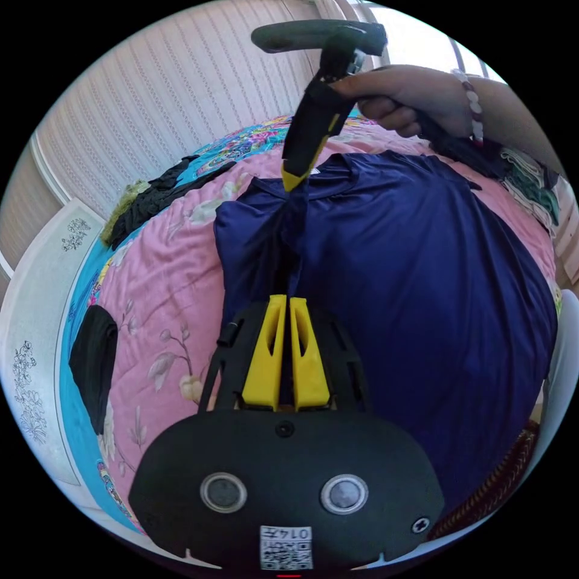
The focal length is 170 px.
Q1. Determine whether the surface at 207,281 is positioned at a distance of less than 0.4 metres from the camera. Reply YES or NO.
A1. YES.

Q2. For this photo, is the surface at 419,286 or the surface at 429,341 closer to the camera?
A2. surface at 429,341

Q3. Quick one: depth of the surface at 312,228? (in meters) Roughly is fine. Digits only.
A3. 0.20

